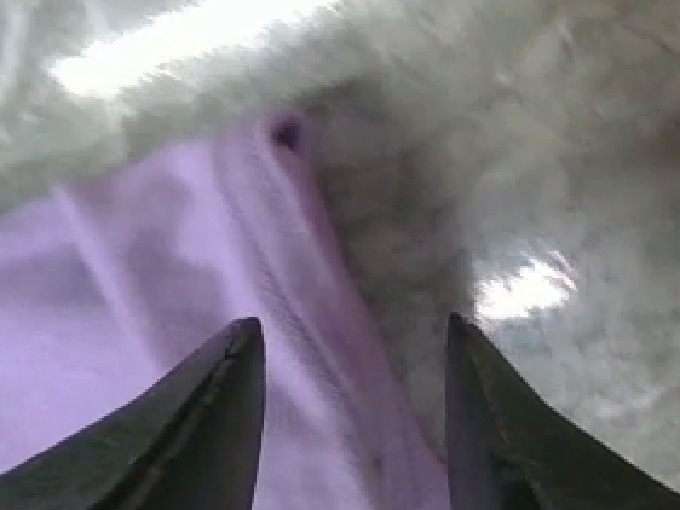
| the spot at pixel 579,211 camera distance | 7.2 in |
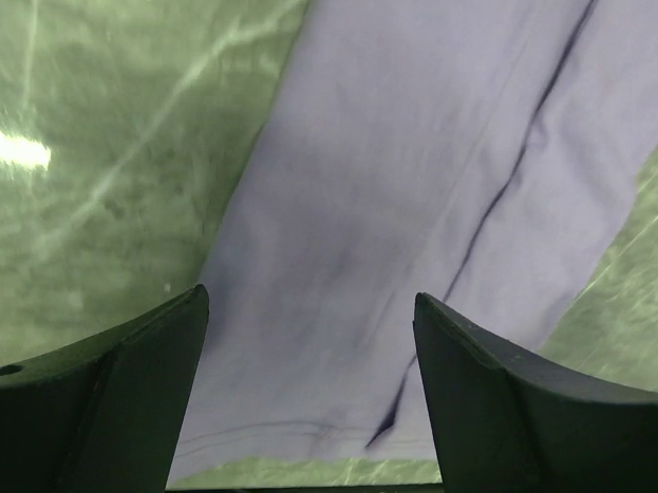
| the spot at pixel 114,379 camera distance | 3.3 in |
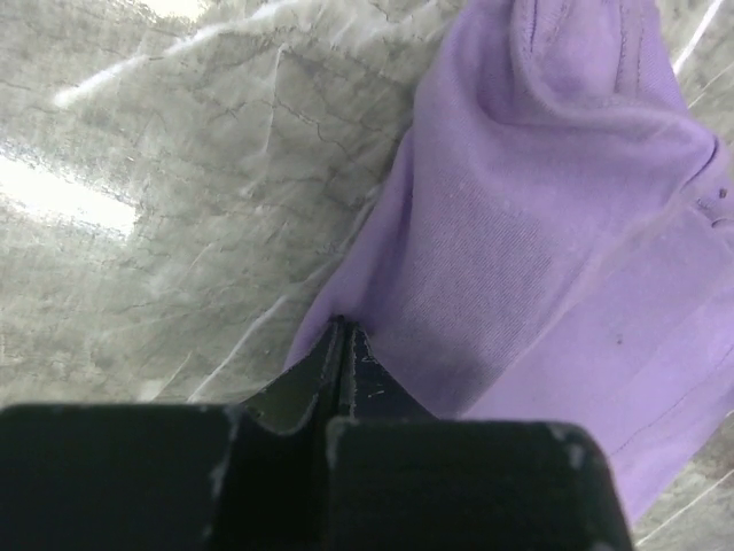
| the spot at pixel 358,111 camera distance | 5.0 in |
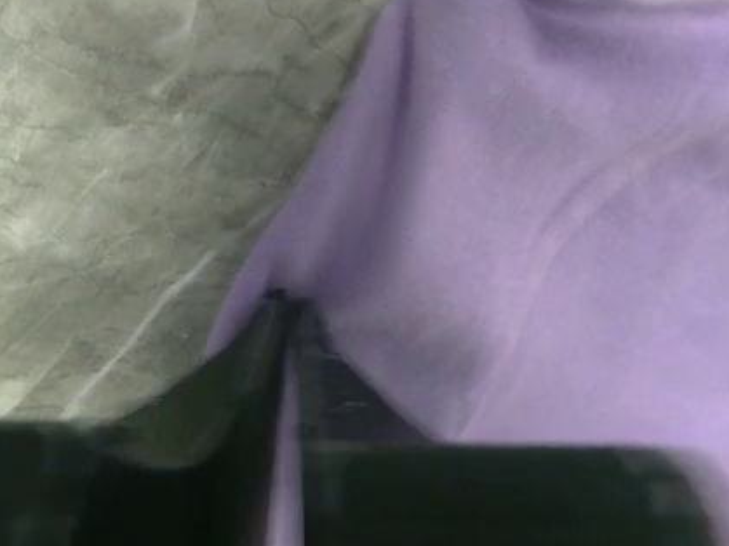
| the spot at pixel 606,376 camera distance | 7.5 in |
